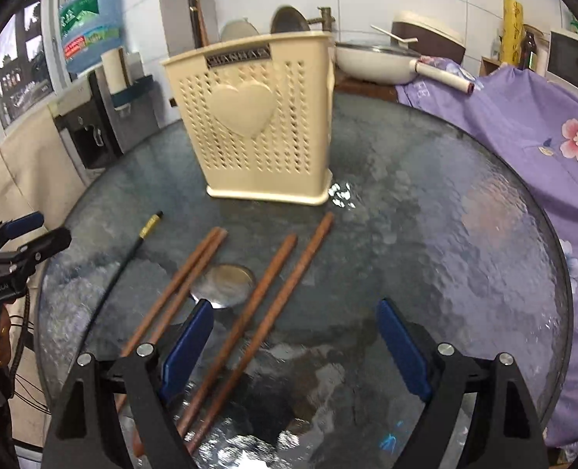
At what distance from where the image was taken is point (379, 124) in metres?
0.375

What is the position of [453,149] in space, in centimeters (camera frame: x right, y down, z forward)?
(27.2, -14.2, 30.8)

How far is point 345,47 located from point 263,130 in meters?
0.618

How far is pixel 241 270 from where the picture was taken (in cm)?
18.6

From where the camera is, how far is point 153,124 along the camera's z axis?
2.856ft

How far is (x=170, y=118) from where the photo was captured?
86.2 centimetres

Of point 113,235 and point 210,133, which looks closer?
point 210,133

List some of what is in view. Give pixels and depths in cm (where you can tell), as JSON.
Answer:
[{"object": "cream plastic utensil holder", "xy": [259, 124], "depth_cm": 18.0}, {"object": "round glass table", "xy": [449, 237]}, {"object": "white pan", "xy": [376, 60], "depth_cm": 51.1}, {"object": "metal spoon", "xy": [223, 281], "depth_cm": 17.9}, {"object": "purple flowered cloth", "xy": [527, 113]}]

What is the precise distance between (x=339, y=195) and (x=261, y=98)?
12.7 centimetres

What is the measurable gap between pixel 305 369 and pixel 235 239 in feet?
0.421

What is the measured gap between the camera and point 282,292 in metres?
0.168

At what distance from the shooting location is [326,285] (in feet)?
0.570

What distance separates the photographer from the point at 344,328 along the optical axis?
0.150 metres

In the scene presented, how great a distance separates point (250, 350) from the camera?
0.143m

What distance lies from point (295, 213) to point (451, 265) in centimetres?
15.4

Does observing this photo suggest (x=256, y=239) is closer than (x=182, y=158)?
Yes

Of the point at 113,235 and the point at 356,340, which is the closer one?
the point at 356,340

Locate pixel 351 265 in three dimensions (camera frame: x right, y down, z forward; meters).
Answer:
(0.050, 0.024, 0.184)
